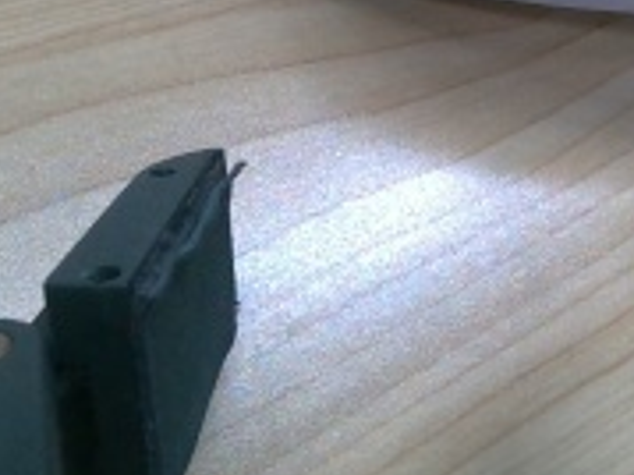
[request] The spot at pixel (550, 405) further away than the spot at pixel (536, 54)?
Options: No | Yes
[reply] No
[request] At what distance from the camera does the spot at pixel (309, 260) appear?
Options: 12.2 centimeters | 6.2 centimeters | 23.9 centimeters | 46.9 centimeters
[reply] 12.2 centimeters
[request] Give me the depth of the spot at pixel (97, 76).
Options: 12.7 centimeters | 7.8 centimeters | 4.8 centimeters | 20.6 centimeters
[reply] 12.7 centimeters
